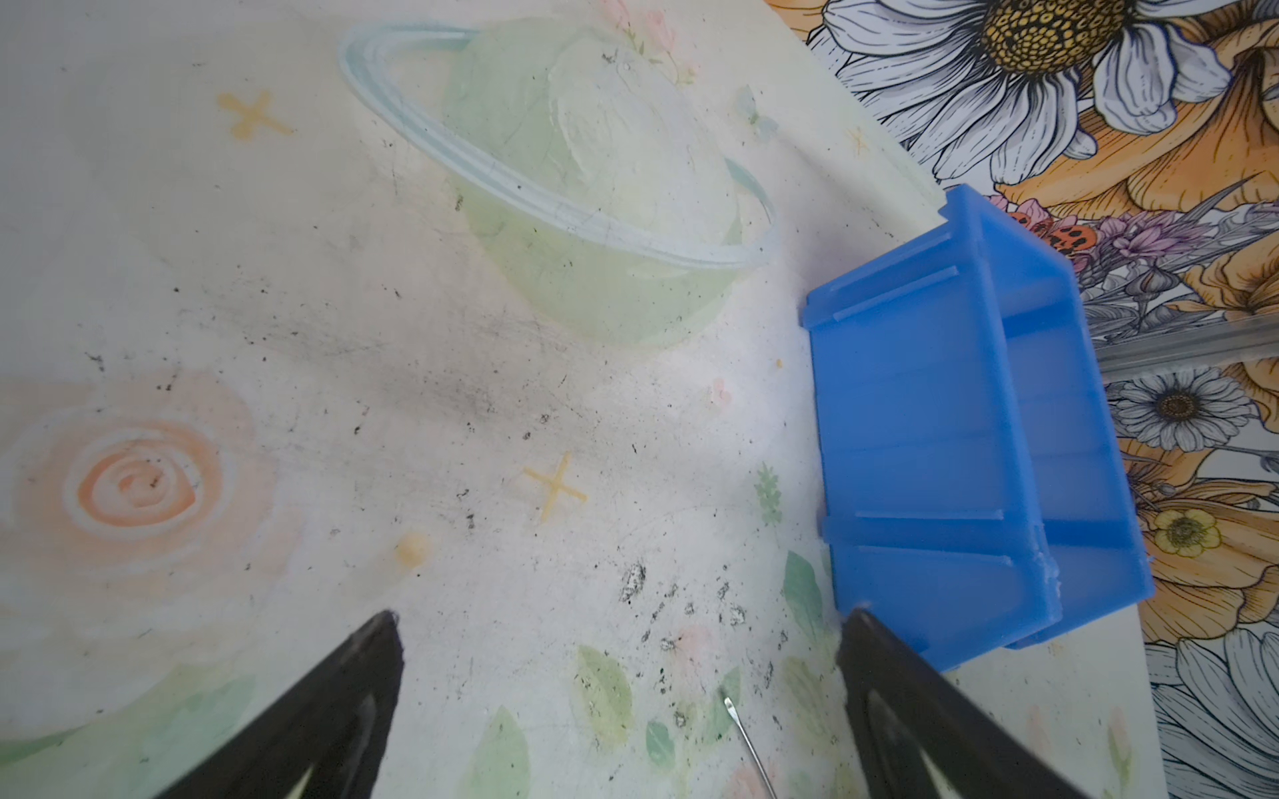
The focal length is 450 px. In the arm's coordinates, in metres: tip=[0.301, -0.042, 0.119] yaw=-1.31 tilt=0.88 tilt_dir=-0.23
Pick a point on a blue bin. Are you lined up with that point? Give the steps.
Blue bin: pixel (970, 450)
Going straight down, the gripper lands at: (488, 587)
Offset right in the image ~ 0.214 m
Offset up in the image ~ 0.056 m
Image right, in the arm's axes = (cos(yaw), sin(yaw)) = (cos(-1.31), sin(-1.31)) = (0.258, -0.966)
Image up, in the arm's axes = (-sin(yaw), cos(yaw)) = (0.966, 0.258)
Move = offset right * image right + offset up * image up = 0.214 * (0.258, -0.966) + 0.056 * (0.966, 0.258) = (0.109, -0.192) m
Target = tip + move = (0.301, -0.042) + (0.109, -0.192) = (0.410, -0.234) m
Length of the move = sqrt(0.109**2 + (-0.192)**2) = 0.221 m
Lined up (within 0.02 m)? 0.221 >= 0.02, so no
